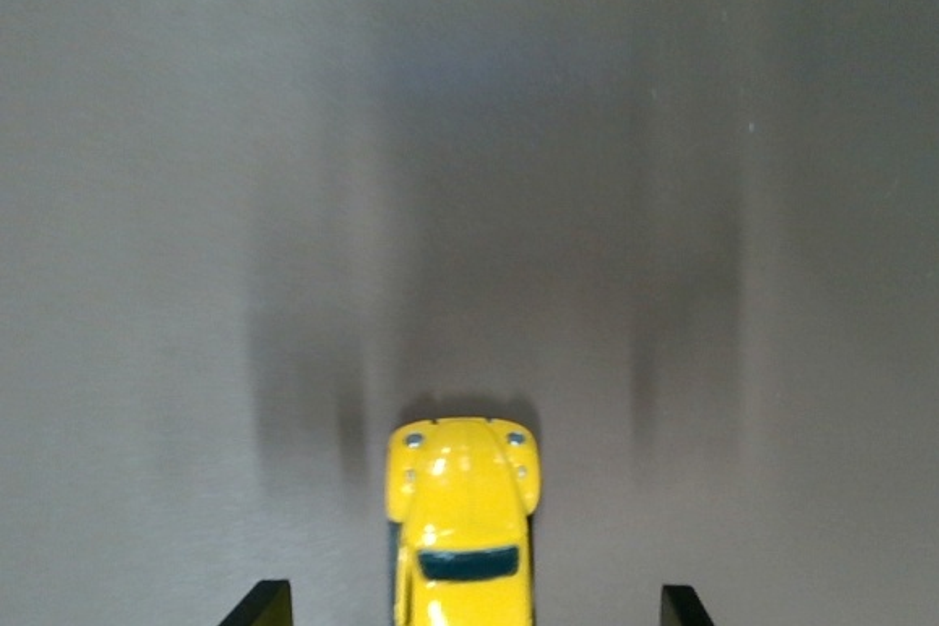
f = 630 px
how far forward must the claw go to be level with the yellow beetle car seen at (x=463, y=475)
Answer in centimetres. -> 2.0cm.
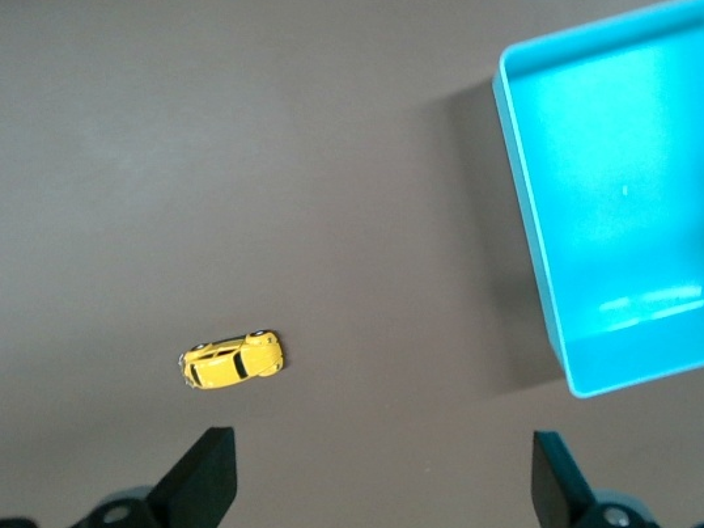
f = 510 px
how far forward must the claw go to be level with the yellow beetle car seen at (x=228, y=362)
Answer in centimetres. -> 36.6cm.
